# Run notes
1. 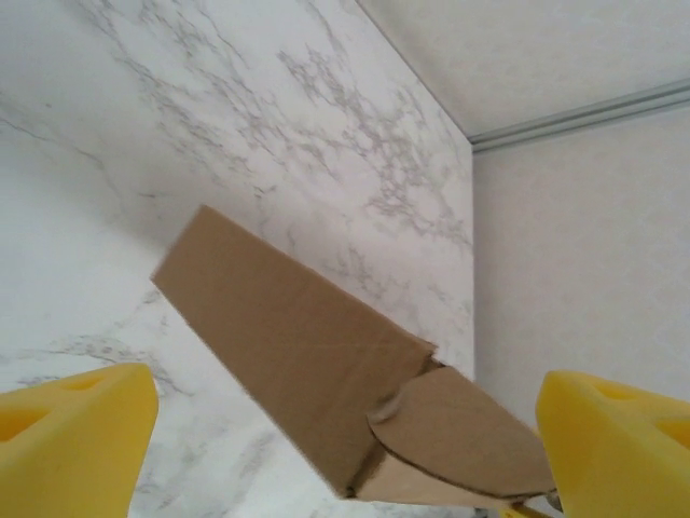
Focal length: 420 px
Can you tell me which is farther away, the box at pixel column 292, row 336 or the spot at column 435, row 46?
Comparing the box at pixel column 292, row 336 with the spot at column 435, row 46, the object at greater depth is the spot at column 435, row 46.

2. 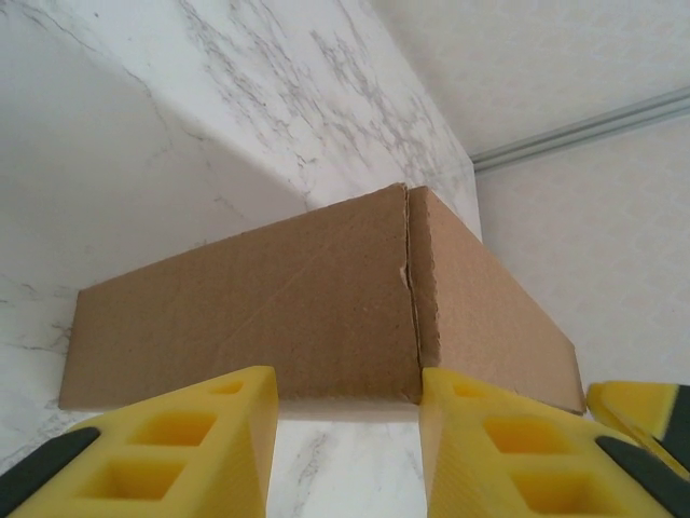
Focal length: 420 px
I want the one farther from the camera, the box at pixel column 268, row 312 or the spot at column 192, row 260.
Of the two, the box at pixel column 268, row 312 and the spot at column 192, row 260, the farther is the spot at column 192, row 260.

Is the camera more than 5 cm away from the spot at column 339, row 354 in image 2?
Yep.

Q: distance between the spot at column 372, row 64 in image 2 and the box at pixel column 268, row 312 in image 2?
The segment joining the spot at column 372, row 64 in image 2 and the box at pixel column 268, row 312 in image 2 has a length of 48.6 cm.

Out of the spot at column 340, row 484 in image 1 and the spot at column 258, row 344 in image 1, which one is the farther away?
Between the spot at column 340, row 484 in image 1 and the spot at column 258, row 344 in image 1, the object deeper in the scene is the spot at column 258, row 344 in image 1.

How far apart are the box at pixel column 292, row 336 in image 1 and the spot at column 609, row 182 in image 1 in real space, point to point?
The distance of the box at pixel column 292, row 336 in image 1 from the spot at column 609, row 182 in image 1 is about 81.1 cm.

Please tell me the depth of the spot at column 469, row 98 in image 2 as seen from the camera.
The spot at column 469, row 98 in image 2 lies at roughly 76.9 cm from the camera.

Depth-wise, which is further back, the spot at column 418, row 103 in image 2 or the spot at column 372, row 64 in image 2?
Given the spot at column 418, row 103 in image 2 and the spot at column 372, row 64 in image 2, the farther one from the lens is the spot at column 418, row 103 in image 2.

